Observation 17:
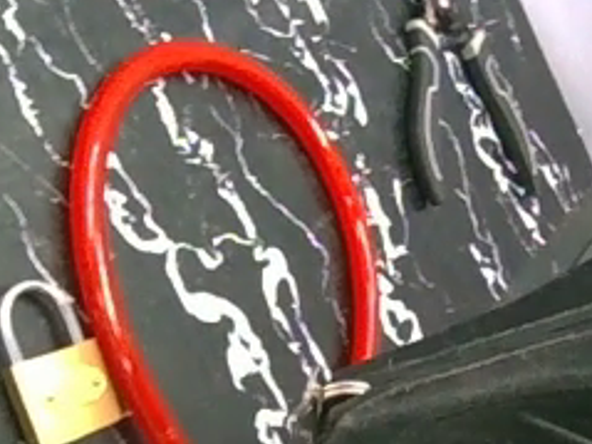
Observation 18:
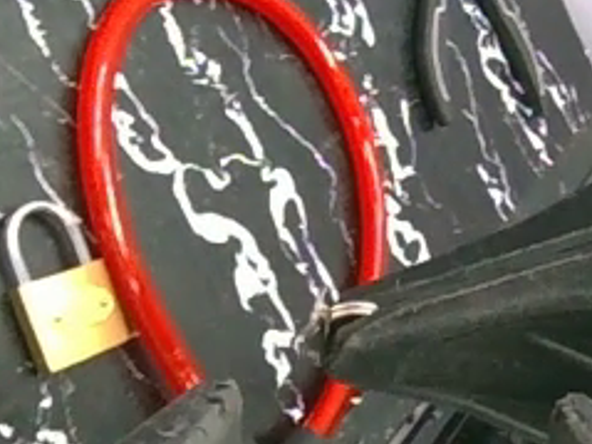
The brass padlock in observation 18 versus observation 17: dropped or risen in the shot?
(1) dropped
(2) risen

2

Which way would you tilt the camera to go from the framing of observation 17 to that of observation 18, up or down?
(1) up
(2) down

2

